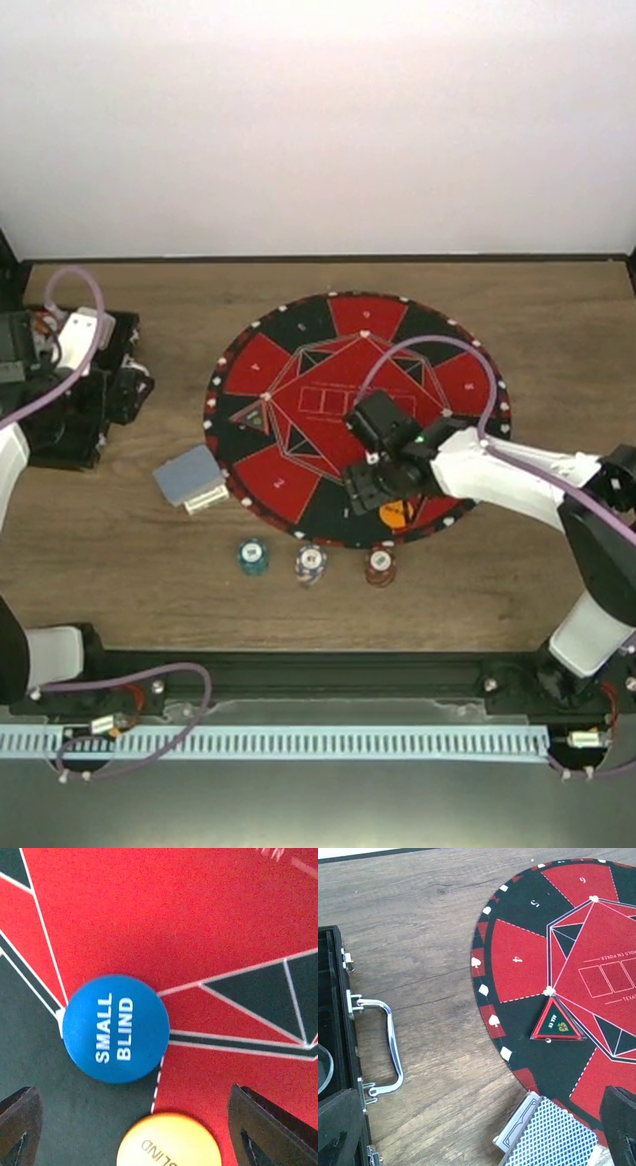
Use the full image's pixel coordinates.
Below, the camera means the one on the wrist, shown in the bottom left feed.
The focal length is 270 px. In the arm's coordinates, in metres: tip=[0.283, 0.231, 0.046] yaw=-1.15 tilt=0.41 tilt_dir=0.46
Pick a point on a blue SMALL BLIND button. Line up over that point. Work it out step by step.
Blue SMALL BLIND button: at (116, 1029)
Where the gripper would land: (135, 1081)
Error right in the image: about -0.008 m
Error up in the image: about 0.023 m
Image right, in the arm's axes = (cos(yaw), sin(yaw)) = (cos(-1.15), sin(-1.15)) = (0.408, -0.913)
Image up, in the arm's axes = (-sin(yaw), cos(yaw)) = (0.913, 0.408)
Move = error right * image right + error up * image up = -0.008 * (0.408, -0.913) + 0.023 * (0.913, 0.408) = (0.018, 0.017) m
Goal = tip + move = (0.283, 0.231) + (0.018, 0.017) = (0.301, 0.248) m
Distance to move = sqrt(0.018^2 + 0.017^2) = 0.025 m
Lined up before moving (within 0.02 m)? 0.025 >= 0.02, so no
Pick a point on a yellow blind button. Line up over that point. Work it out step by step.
Yellow blind button: at (169, 1143)
Where the gripper would land: (135, 1081)
Error right in the image: about 0.015 m
Error up in the image: about -0.030 m
Image right, in the arm's axes = (cos(yaw), sin(yaw)) = (cos(-1.15), sin(-1.15)) = (0.408, -0.913)
Image up, in the arm's axes = (-sin(yaw), cos(yaw)) = (0.913, 0.408)
Move = error right * image right + error up * image up = 0.015 * (0.408, -0.913) + (-0.030) * (0.913, 0.408) = (-0.021, -0.026) m
Goal = tip + move = (0.283, 0.231) + (-0.021, -0.026) = (0.262, 0.205) m
Distance to move = sqrt((-0.021)^2 + (-0.026)^2) = 0.033 m
Lined up before moving (within 0.02 m)? 0.033 >= 0.02, so no
